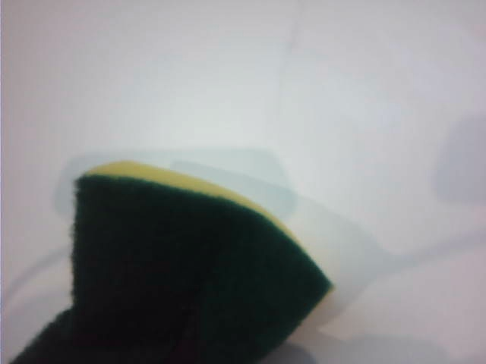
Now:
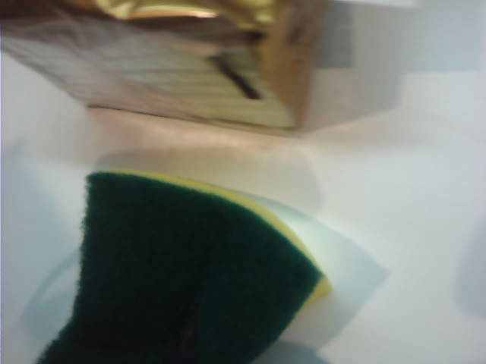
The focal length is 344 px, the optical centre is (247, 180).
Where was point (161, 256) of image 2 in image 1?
moved
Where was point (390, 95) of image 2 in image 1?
out of view
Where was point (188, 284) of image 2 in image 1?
moved
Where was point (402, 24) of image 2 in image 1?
out of view
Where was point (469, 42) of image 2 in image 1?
out of view
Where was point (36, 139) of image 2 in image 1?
out of view
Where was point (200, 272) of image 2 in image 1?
moved
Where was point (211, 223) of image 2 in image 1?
moved
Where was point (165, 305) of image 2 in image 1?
moved
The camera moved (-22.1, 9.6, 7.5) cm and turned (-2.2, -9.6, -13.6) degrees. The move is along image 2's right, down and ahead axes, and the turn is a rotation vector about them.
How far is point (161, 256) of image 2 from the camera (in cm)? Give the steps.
In image 1: it moved, so can't triangulate
Depth ≈ 8.2 cm
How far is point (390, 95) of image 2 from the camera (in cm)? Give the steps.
In image 1: out of view, so can't triangulate
Depth ≈ 9.4 cm
